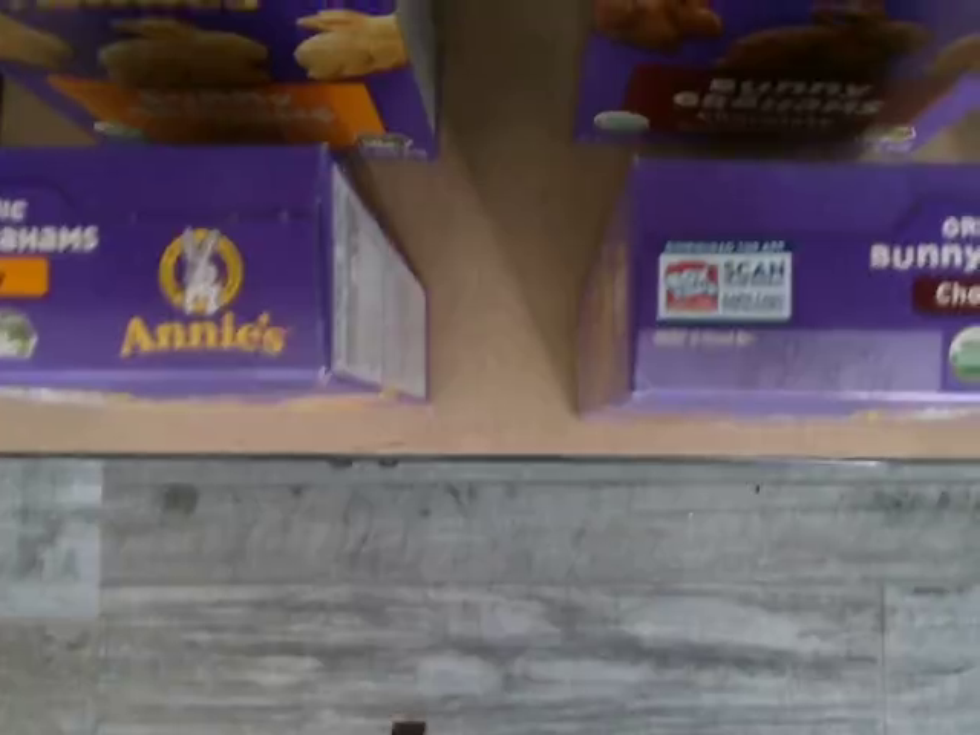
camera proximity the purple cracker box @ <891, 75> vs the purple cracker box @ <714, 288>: purple cracker box @ <714, 288>
